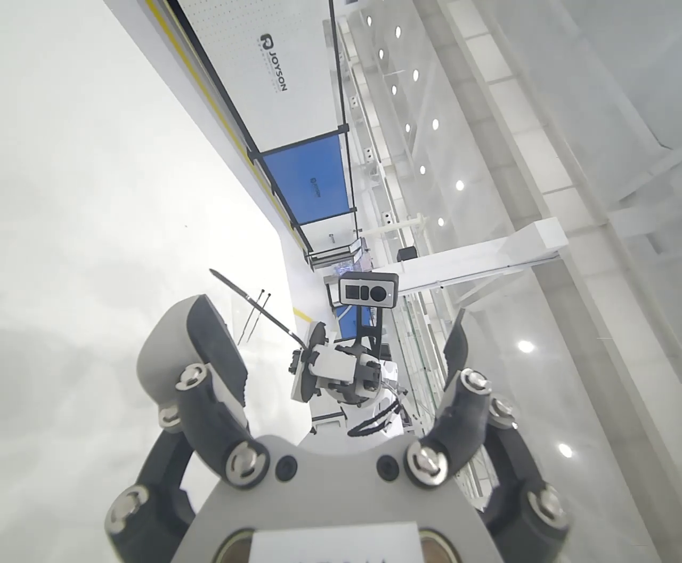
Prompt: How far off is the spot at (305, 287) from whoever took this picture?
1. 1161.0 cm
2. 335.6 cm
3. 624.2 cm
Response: 2

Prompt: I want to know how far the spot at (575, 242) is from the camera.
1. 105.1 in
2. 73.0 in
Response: 1

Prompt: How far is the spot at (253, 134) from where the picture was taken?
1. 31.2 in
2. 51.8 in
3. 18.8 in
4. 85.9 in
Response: 4

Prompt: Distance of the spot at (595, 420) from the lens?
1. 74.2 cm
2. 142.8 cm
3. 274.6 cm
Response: 3

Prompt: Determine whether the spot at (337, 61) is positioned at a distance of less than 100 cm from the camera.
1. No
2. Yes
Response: 1

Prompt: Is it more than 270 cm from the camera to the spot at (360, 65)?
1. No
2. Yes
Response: 2

